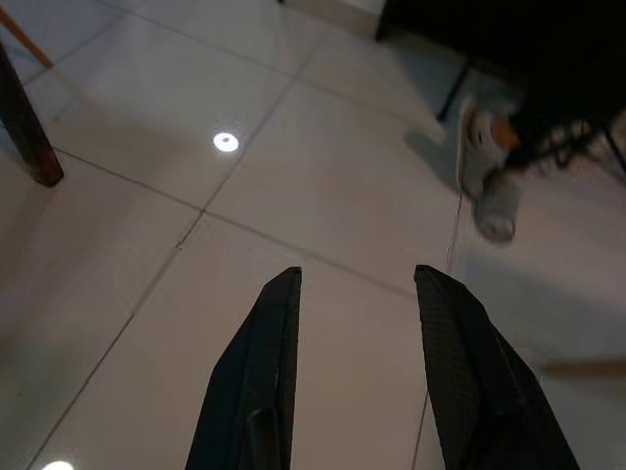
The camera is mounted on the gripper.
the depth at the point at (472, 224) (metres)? Approximately 1.005 metres
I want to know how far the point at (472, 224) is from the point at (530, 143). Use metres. Approximately 0.219 metres
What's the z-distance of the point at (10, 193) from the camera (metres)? Approximately 0.854 metres
